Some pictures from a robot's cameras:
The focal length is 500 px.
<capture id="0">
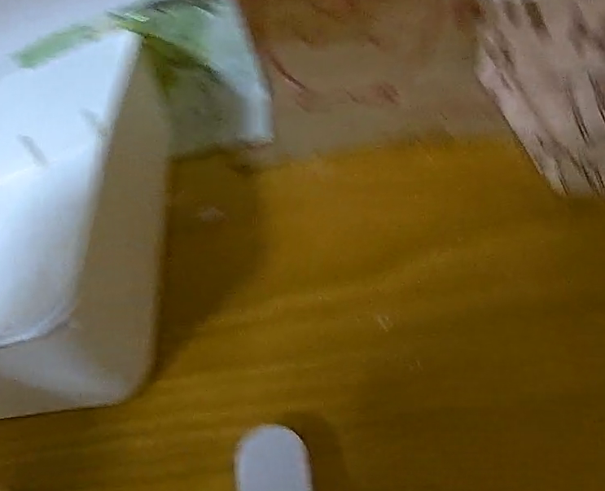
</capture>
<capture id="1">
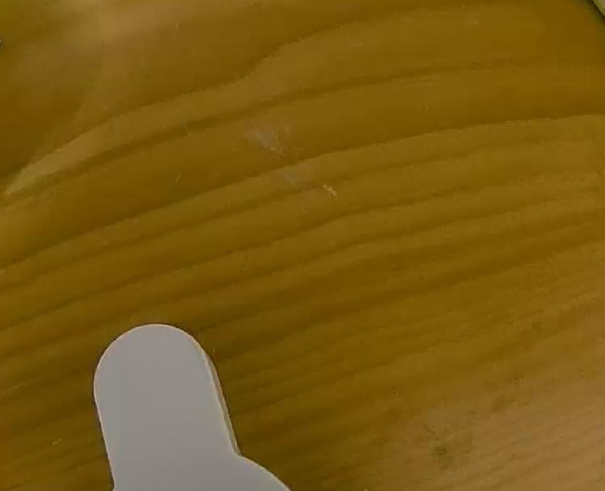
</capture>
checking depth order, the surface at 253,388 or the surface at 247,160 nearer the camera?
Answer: surface at 253,388
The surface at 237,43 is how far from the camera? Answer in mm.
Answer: 167
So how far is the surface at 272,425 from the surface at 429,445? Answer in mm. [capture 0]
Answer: 68
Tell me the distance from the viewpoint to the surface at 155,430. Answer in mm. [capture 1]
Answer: 100
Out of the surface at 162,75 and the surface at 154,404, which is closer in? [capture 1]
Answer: surface at 154,404
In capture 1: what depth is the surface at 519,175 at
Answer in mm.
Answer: 155
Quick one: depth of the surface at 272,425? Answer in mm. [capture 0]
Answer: 203
